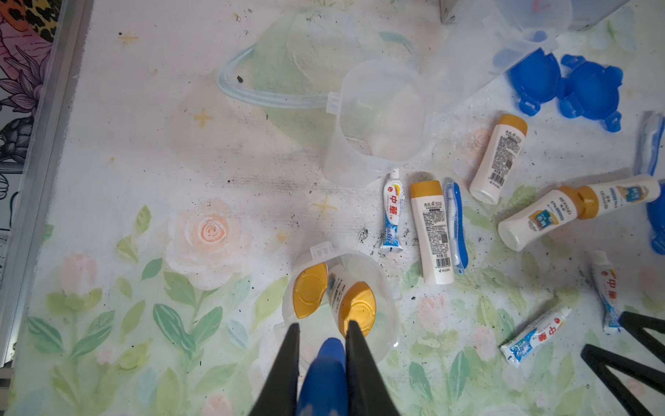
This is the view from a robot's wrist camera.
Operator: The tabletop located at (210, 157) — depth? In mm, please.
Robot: 296 millimetres.
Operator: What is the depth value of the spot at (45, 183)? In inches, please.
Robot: 10.6 inches.
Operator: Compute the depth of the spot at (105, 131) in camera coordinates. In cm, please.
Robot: 28.2 centimetres.
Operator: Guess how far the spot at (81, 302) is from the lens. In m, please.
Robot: 0.262 metres.
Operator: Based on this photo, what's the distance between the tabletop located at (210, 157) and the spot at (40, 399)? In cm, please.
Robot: 28.8 centimetres.
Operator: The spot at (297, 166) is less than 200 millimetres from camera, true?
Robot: No.
